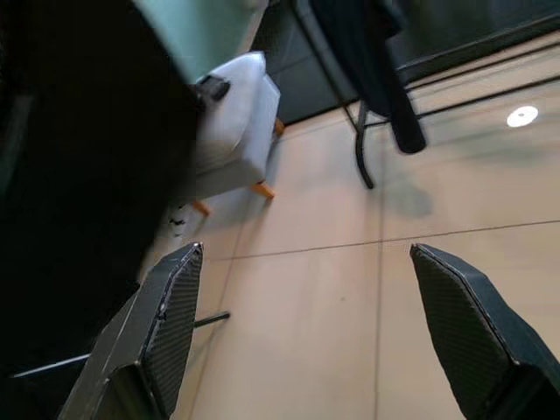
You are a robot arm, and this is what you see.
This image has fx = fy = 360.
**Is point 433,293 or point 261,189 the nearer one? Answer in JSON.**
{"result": "point 433,293"}

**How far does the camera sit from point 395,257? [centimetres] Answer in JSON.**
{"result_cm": 91.8}

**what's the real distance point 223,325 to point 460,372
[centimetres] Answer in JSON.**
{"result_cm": 108.3}

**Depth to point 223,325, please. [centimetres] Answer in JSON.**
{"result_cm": 108.7}

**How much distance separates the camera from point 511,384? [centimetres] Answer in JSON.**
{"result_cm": 6.7}

